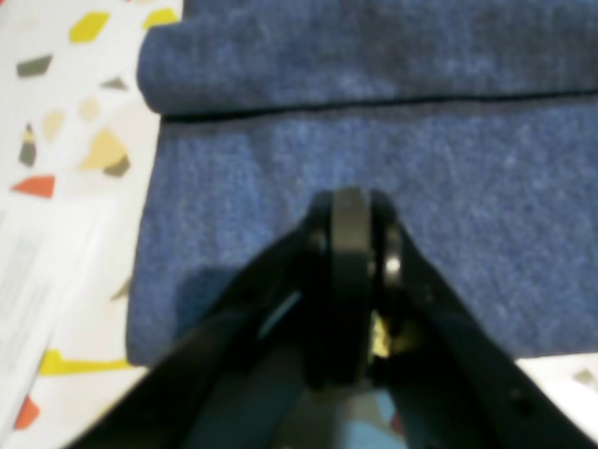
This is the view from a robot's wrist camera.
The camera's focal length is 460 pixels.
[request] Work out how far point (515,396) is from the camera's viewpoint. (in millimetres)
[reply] Roughly 61 millimetres from the viewpoint.
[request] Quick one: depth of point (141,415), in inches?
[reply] I'd estimate 2.4 inches.
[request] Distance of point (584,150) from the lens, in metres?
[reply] Around 0.149 metres.
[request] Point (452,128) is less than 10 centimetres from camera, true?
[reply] No
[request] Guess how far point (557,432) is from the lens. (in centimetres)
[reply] The camera is 5.5 centimetres from point (557,432).
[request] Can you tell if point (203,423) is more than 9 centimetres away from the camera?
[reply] No
